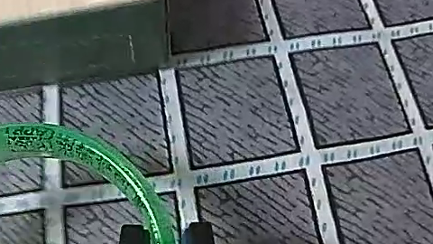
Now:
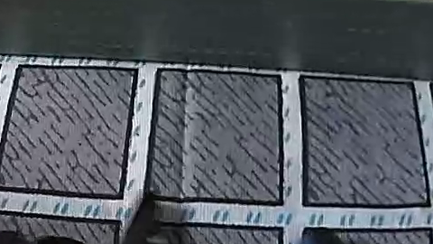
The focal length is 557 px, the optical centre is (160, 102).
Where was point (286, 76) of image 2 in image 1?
out of view
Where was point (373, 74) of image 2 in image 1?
[8, 89]
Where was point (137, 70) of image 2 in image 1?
out of view
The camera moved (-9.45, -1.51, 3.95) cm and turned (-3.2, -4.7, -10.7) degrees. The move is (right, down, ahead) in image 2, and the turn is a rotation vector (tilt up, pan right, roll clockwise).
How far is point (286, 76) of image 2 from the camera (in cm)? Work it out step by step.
In image 1: out of view, so can't triangulate
Depth by eye ≈ 15.0 cm
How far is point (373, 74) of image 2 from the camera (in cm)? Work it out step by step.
In image 1: (8, 89)
Lens distortion: too large to triangulate
Depth by eye ≈ 14.8 cm
